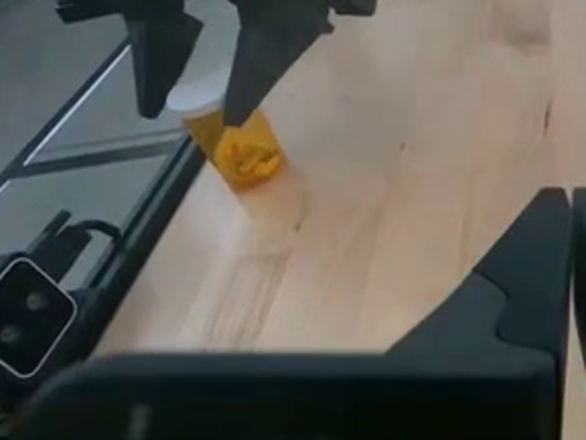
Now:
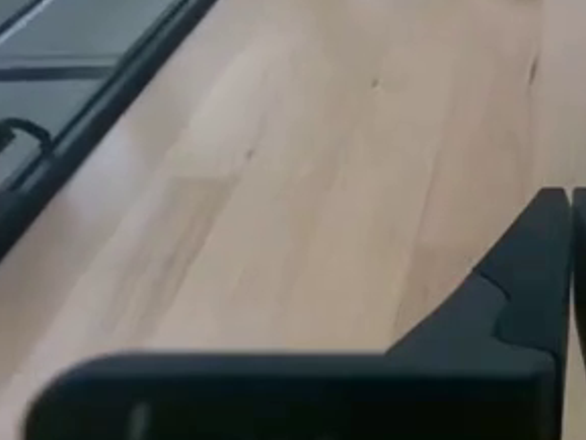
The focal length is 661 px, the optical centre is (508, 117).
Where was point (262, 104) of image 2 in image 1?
[304, 179]
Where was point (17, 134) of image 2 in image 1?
[92, 235]
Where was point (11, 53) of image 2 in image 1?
[63, 144]
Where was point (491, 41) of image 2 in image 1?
[507, 93]
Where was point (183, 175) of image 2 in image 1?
[242, 254]
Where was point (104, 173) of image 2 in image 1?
[171, 260]
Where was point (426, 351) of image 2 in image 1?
on the gripper
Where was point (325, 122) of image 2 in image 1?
[363, 189]
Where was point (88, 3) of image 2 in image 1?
[126, 86]
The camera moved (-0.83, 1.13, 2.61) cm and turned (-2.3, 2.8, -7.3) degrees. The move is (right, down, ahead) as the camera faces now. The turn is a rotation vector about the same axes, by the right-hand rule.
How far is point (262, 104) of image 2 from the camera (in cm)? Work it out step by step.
Match in image 1: (304, 179)
Lens distortion: small
With the camera's turn undone = (304, 179) rotated by (2.3, -2.8, 7.3) degrees = (264, 124)
Shift in y = 124 − 104 = 20 px
Pixels from centre = 124 − 117 = 7 px
Depth = (focal length × move down − pixels from centre × move ahead) ÷ shift = (661 × 1.13 − 7 × 2.61) ÷ 20 = (746.93 − 18.27) ÷ 20 = 728.66 ÷ 20 = 36.4 cm
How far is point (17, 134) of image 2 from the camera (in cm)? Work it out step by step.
Match in image 1: (92, 235)
Lens distortion: too large to triangulate
Estimated depth ≈ 32.9 cm
